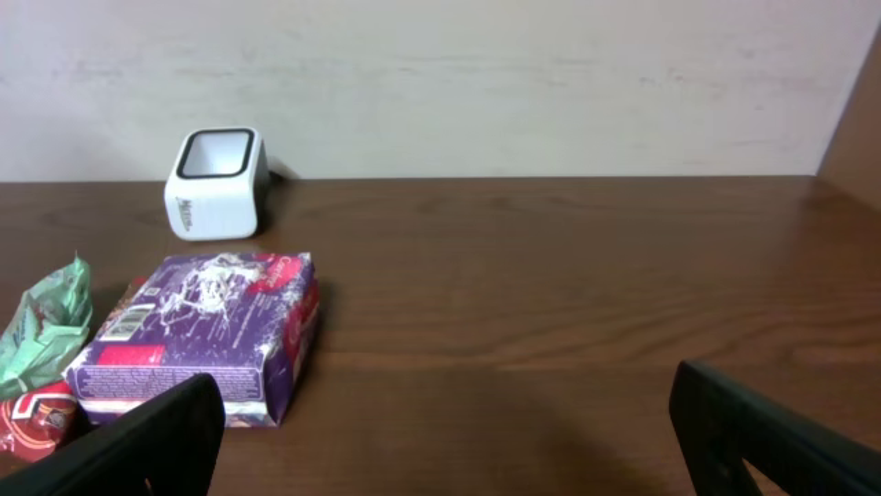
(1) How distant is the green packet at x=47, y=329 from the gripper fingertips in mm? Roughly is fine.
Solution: 325
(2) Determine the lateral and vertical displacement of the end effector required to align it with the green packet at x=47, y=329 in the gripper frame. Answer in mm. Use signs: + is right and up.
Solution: (-259, -101)
